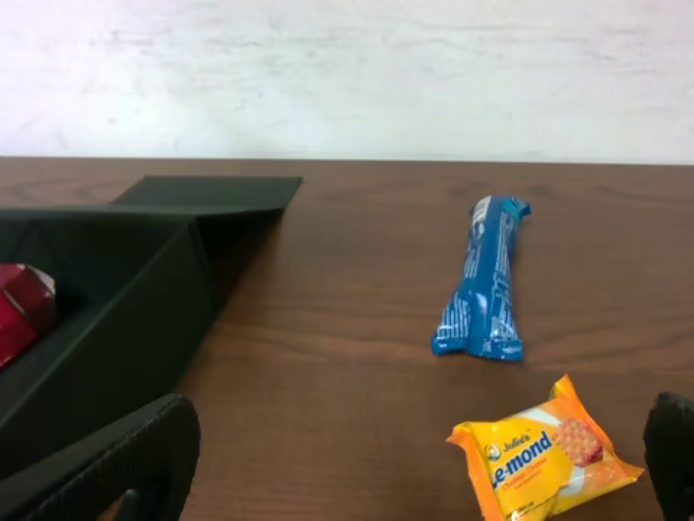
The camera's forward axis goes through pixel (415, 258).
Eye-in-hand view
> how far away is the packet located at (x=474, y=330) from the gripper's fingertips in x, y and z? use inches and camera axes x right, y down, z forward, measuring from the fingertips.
(1.6, 0.5, 8.5)
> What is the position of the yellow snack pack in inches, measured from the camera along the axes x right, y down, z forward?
(2.5, 4.0, 9.1)
